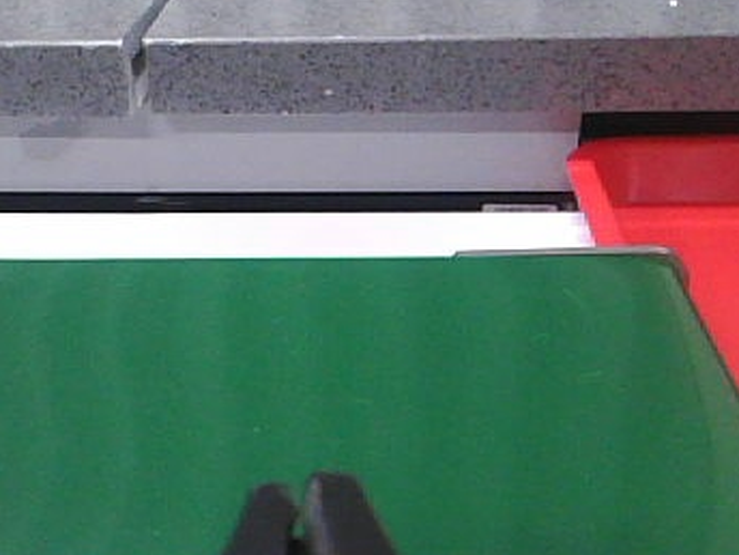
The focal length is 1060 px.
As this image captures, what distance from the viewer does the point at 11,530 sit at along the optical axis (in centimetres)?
25.7

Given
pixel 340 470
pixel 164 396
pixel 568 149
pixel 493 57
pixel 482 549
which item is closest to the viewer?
pixel 482 549

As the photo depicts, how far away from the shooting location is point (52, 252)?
52.3 centimetres

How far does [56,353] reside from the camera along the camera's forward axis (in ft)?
1.056

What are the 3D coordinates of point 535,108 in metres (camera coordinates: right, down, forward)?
(0.080, -0.082, 0.519)

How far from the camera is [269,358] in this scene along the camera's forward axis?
320 millimetres

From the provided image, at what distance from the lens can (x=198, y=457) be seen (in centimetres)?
28.1

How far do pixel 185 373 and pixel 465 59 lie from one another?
25.5 cm

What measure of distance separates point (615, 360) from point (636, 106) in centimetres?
23.0

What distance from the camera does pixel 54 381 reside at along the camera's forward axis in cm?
31.0

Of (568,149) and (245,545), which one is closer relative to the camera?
(245,545)

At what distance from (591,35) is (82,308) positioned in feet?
0.918

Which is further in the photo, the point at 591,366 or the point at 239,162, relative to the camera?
the point at 239,162

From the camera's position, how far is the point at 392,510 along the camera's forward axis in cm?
26.3

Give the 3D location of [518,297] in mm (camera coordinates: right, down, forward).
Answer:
(49, 7, 350)

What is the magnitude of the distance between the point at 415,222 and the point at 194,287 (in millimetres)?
215

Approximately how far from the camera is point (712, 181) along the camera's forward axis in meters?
0.544

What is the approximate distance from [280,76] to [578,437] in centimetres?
28.2

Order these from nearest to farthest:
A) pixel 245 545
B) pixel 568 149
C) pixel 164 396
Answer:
pixel 245 545, pixel 164 396, pixel 568 149

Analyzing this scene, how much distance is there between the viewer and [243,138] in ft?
1.784

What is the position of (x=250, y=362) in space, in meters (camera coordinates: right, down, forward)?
(-0.036, 0.026, 0.319)

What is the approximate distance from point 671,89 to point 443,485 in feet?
1.003

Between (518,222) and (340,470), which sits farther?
(518,222)
